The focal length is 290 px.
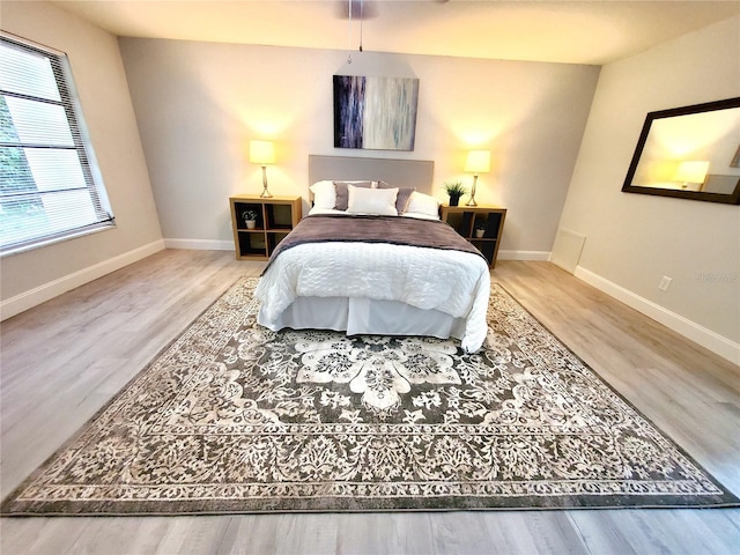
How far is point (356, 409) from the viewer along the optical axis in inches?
59.6

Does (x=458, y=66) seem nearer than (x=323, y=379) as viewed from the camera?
No

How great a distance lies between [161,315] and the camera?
7.52 feet

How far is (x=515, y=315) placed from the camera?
8.39 ft

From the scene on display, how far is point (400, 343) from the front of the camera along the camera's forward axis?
6.82ft

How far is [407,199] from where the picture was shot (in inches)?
128

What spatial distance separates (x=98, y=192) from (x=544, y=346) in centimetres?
440

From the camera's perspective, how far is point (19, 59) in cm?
229

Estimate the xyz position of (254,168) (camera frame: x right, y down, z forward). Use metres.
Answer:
(-1.44, -1.37, 3.61)

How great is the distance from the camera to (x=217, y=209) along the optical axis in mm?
3727

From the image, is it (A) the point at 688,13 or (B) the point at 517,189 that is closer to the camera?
(A) the point at 688,13

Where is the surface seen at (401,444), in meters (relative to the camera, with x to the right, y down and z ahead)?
(0.15, 0.78, 1.34)

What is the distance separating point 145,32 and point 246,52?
3.19ft

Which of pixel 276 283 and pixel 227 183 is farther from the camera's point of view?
pixel 227 183

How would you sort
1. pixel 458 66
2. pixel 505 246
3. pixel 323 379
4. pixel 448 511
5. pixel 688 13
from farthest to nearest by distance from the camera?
pixel 505 246 → pixel 458 66 → pixel 688 13 → pixel 323 379 → pixel 448 511

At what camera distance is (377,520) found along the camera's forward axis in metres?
1.06

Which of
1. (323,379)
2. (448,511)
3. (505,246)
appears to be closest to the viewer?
(448,511)

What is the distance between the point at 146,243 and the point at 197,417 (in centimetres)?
306

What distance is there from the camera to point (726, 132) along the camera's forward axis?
2.17 meters

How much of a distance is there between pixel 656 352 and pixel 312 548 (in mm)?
2596

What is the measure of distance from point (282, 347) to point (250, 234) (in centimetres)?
229

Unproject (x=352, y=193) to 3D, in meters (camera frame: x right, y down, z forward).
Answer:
(-0.19, -0.89, 3.05)

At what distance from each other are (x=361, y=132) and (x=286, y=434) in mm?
3259
